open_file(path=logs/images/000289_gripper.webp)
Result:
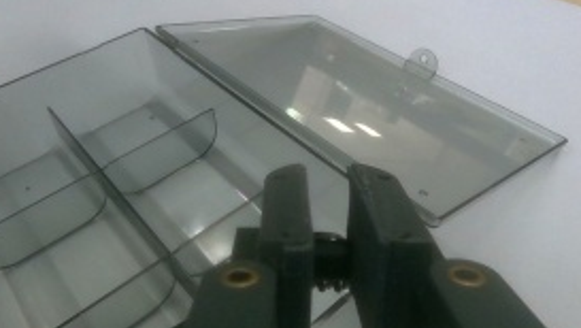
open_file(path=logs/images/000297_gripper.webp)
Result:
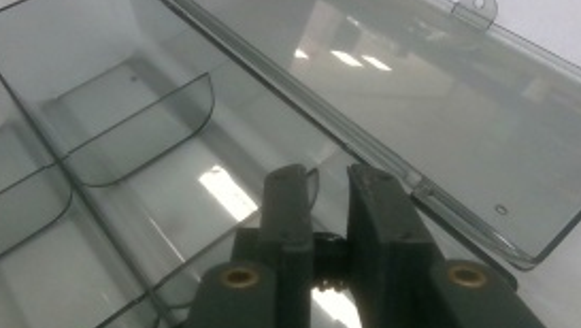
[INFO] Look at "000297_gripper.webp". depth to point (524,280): 15 cm
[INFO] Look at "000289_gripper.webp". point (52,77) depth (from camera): 22 cm
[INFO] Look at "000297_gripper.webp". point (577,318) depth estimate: 14 cm
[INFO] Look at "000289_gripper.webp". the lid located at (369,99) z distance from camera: 27 cm
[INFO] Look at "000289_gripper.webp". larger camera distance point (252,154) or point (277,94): Point (277,94)
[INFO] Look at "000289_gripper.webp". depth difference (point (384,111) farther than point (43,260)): 7 cm
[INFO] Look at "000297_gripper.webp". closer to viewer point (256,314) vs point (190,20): Point (256,314)
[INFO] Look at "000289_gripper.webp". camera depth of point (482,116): 25 cm
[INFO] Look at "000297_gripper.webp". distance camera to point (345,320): 14 cm
